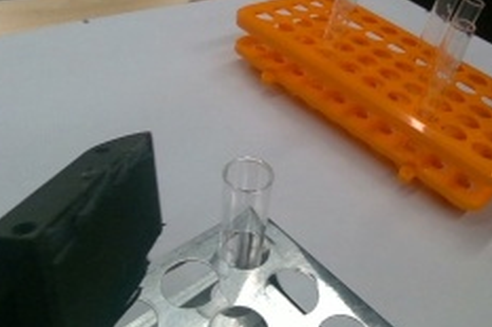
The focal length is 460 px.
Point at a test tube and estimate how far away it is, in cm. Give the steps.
Location: (248, 174)
Edge pixels: (223, 212), (267, 213)
Span in the image = sqrt((267 - 223)^2 + (213 - 212)^2) = 44 px
True span: about 1.4 cm
Depth = focal length * true span / span in the image = 460 * 1.4 / 44 = 14.6 cm
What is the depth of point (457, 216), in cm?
31.2
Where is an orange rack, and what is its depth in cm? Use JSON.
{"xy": [459, 146], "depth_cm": 28.9}
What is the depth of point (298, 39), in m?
0.362
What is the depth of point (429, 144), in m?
0.298
